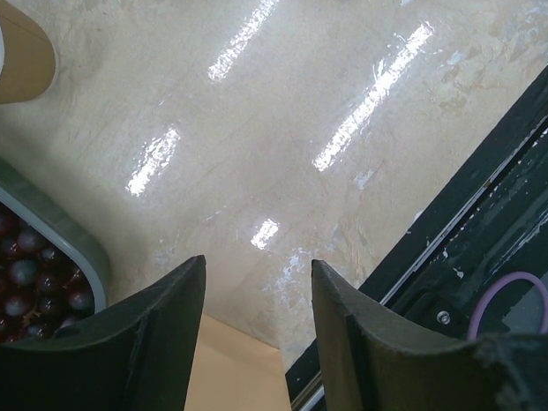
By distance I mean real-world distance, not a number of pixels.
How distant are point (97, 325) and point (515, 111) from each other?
373mm

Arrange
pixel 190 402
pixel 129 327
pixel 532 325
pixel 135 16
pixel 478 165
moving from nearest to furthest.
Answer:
1. pixel 129 327
2. pixel 190 402
3. pixel 135 16
4. pixel 478 165
5. pixel 532 325

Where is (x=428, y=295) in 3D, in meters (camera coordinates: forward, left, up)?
(0.347, -0.158, -0.091)

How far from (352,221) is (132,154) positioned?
207 mm

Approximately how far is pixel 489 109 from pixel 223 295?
0.303m

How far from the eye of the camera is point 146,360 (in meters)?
0.077

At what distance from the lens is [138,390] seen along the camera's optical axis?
73 millimetres

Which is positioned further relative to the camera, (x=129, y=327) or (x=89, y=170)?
(x=89, y=170)

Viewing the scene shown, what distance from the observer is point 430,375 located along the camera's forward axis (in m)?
0.045

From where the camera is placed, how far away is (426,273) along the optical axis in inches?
13.63

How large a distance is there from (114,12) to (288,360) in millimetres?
355

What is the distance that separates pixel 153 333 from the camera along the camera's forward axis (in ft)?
0.267

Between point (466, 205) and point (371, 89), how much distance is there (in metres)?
0.149

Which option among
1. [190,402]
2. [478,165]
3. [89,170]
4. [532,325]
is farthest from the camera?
[532,325]

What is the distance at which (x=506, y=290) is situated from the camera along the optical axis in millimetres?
352

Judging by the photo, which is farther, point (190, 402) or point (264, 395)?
point (264, 395)

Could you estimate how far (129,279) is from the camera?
32.1 cm

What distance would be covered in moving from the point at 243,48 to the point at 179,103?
2.71 inches

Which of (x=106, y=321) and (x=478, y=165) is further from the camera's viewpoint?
(x=478, y=165)

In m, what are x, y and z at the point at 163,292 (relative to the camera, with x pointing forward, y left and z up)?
(0.101, 0.032, -0.026)

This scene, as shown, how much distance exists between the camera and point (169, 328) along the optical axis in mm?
94

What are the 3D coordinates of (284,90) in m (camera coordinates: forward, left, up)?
(0.292, -0.009, 0.097)

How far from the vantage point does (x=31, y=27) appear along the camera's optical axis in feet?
0.764
